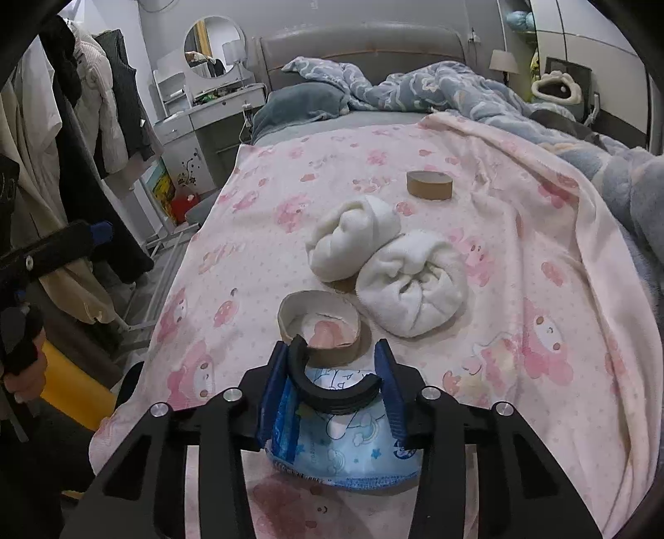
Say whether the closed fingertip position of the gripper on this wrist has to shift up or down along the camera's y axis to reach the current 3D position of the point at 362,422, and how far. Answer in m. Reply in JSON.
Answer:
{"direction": "down", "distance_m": 0.028}

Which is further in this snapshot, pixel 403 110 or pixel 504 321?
pixel 403 110

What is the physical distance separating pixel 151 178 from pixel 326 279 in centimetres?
157.5

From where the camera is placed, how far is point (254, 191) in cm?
36.7

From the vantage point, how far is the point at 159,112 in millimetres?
1190

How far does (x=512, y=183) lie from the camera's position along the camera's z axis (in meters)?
0.22

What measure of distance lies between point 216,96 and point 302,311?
1.74m

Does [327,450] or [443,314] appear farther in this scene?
[443,314]

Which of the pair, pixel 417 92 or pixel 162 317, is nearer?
pixel 162 317

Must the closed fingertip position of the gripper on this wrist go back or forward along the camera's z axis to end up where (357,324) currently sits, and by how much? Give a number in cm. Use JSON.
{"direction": "forward", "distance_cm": 2.3}

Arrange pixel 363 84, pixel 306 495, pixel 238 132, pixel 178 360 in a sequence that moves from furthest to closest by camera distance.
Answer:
pixel 238 132 → pixel 363 84 → pixel 178 360 → pixel 306 495

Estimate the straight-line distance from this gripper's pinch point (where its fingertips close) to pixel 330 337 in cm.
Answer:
2.7

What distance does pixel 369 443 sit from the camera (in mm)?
93

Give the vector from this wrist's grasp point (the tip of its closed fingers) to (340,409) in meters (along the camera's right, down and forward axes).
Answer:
(0.002, 0.020, -0.028)

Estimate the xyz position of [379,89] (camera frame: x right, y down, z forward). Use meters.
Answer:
(0.190, -0.757, 0.796)

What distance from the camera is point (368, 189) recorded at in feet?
0.98

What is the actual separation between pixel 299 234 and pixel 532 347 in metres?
0.22

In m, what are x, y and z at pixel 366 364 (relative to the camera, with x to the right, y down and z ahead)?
(0.020, 0.048, 0.138)

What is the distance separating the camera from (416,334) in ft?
0.45

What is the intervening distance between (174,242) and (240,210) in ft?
3.81

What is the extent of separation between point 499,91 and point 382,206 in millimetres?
841

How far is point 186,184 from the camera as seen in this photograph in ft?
4.70

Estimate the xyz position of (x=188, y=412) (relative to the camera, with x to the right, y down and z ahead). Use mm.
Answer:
(-49, 45, 68)

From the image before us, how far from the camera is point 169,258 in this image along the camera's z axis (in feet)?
3.58

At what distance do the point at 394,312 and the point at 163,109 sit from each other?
2.00m

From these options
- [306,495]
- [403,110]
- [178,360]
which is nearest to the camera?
[306,495]

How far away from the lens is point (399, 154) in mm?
382
